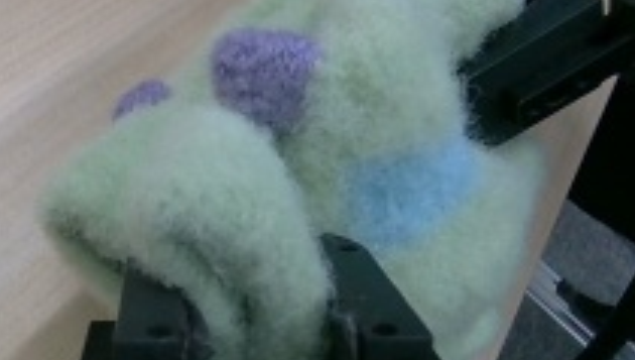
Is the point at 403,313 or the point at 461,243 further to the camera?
the point at 461,243

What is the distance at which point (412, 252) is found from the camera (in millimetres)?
105

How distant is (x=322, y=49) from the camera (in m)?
0.096

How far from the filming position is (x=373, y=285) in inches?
3.37

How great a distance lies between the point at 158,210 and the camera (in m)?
0.078

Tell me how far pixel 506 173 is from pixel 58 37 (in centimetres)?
11.8

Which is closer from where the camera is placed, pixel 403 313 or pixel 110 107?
pixel 403 313

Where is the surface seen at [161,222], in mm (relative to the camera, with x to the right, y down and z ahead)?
(-19, 5, 79)

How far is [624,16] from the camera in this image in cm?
14.5

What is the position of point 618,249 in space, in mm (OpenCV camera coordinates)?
(541, 133, 1322)

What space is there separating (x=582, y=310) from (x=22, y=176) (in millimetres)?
1199

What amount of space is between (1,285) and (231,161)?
0.259ft

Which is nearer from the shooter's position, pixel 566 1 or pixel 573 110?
pixel 566 1

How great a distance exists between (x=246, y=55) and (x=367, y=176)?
0.025 metres

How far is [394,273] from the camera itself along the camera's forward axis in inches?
4.14

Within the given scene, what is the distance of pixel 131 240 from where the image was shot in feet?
0.273

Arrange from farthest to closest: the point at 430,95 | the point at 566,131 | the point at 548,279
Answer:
the point at 548,279 > the point at 566,131 > the point at 430,95

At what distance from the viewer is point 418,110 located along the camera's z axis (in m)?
0.101

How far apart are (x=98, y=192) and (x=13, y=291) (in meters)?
0.060

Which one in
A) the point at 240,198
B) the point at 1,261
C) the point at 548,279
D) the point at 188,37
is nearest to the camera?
the point at 240,198

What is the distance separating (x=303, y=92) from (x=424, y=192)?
0.025 metres

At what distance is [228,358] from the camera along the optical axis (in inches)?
3.31

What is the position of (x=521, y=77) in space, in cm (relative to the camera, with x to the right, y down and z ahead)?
(3.8, -1.9, 13.9)
